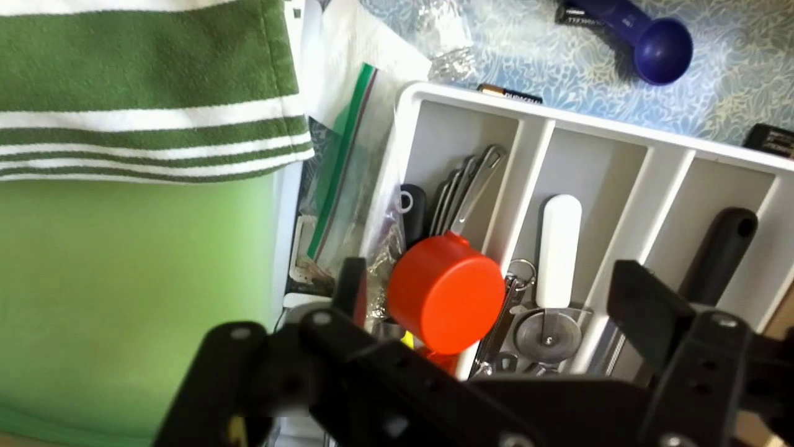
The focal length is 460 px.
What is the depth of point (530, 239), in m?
0.401
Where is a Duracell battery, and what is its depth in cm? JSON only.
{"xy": [489, 89], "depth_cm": 35.0}
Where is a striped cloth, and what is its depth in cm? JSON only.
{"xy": [150, 97], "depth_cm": 26.6}
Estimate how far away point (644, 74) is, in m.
0.335
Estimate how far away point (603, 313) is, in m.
0.409
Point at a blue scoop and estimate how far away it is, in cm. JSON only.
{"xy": [660, 39], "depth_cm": 32.9}
